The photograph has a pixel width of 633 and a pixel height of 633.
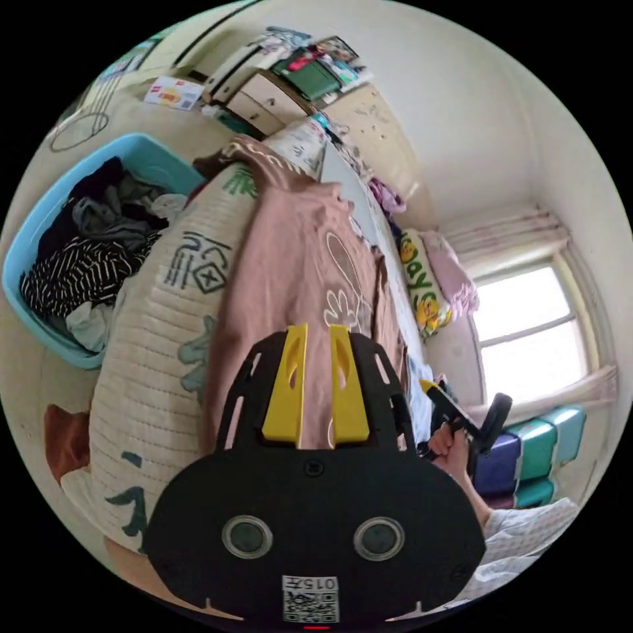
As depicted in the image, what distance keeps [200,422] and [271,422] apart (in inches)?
3.01

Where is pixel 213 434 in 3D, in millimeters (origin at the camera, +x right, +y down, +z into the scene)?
(-68, 72, 95)

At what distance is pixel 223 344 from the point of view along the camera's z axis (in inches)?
4.88

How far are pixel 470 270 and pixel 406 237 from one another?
29.85 inches

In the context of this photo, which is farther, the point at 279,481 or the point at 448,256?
the point at 448,256

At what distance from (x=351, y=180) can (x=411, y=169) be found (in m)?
1.207

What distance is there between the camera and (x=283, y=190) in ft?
0.772

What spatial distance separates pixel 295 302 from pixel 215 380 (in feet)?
0.391

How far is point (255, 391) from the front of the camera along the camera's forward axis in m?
0.076

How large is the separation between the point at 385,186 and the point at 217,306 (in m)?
1.846

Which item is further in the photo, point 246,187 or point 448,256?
point 448,256

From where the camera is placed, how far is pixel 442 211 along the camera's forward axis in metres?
1.609

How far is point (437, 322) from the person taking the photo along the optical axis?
123.7 cm

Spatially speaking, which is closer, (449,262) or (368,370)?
(368,370)

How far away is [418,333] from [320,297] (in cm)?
128.8

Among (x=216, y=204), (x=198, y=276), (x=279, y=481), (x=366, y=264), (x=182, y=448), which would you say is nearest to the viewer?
(x=279, y=481)

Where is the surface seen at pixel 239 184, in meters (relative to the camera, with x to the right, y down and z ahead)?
(-0.112, -0.196, 0.202)

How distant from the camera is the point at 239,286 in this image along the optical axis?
0.475ft

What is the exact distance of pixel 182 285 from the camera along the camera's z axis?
124 mm

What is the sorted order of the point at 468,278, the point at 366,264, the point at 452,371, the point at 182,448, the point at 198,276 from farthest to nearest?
1. the point at 452,371
2. the point at 468,278
3. the point at 366,264
4. the point at 198,276
5. the point at 182,448

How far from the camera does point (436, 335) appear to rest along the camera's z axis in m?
1.522

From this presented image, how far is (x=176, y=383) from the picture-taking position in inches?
3.91

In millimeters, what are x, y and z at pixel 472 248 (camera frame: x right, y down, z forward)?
(1563, -762, 1403)
